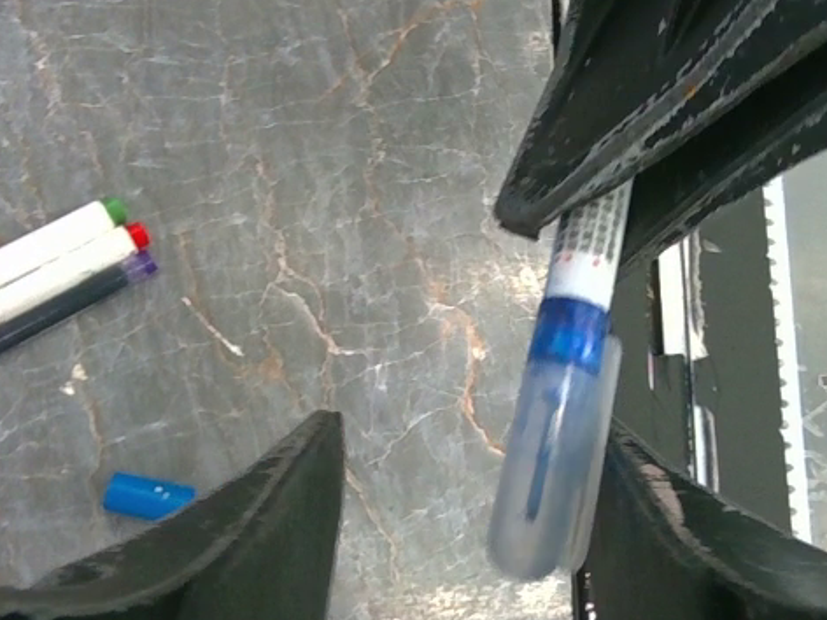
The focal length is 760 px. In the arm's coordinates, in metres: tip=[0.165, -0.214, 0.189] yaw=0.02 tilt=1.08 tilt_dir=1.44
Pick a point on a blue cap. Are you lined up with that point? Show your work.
Blue cap: pixel (148, 494)
Going straight down, the gripper lands at: (459, 427)
Error right in the image ≈ -0.078 m
Error up in the image ≈ -0.016 m
Image right, in the arm's axes = (cos(yaw), sin(yaw)) = (cos(0.02), sin(0.02)) = (1.000, 0.020)
Image up, in the arm's axes = (-sin(yaw), cos(yaw)) = (-0.020, 1.000)
Move = error right × image right + error up × image up = -0.078 × (1.000, 0.020) + (-0.016) × (-0.020, 1.000) = (-0.078, -0.018) m
Goal = tip + move = (0.165, -0.214) + (-0.078, -0.018) = (0.087, -0.232) m
Distance to move = √((-0.078)² + (-0.018)²) = 0.080 m
Lined up (within 0.02 m)? 0.080 ≥ 0.02, so no
